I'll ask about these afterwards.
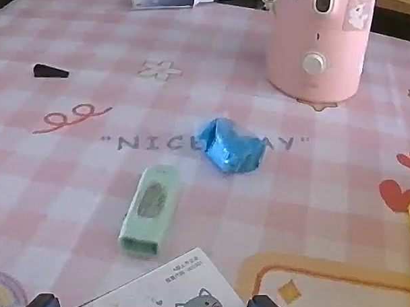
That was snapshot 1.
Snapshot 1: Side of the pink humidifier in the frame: right.
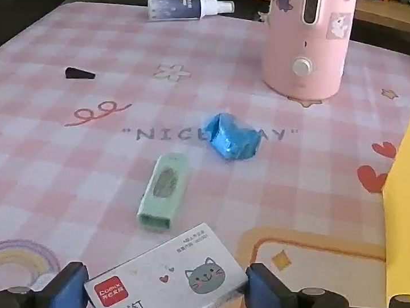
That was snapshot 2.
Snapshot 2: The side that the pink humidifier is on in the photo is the right.
